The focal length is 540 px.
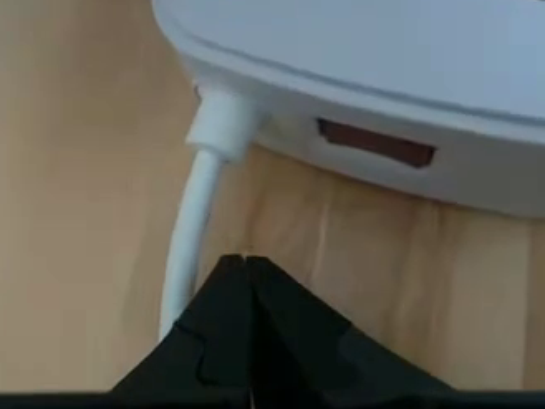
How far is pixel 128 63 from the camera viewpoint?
0.492 feet

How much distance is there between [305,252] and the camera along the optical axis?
5.06 inches

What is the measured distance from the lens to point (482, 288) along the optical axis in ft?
0.40

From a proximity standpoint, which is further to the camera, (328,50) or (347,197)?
(347,197)

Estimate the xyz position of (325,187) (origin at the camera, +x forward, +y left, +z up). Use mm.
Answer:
(132, -12, 4)

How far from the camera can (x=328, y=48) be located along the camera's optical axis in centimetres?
8.5

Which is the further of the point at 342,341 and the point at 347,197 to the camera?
the point at 347,197

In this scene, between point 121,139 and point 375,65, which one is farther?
point 121,139

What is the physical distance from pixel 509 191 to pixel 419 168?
1.6cm

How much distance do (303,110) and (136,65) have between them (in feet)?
0.25

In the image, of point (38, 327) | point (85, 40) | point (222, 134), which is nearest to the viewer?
point (222, 134)

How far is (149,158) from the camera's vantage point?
0.461 ft

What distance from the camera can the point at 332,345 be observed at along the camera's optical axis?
0.229 feet

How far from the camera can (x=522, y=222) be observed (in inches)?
4.90

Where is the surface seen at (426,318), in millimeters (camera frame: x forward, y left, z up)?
(121, -32, -24)

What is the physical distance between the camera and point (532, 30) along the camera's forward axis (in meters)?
0.08

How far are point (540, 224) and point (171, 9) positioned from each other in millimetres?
90

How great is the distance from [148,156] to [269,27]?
65 mm

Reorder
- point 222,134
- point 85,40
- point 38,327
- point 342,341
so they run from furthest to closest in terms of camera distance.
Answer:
1. point 85,40
2. point 38,327
3. point 222,134
4. point 342,341

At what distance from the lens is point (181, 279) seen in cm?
9.8

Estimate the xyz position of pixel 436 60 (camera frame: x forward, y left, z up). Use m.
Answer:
(0.083, -0.024, 0.021)

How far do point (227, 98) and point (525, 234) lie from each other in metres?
0.07
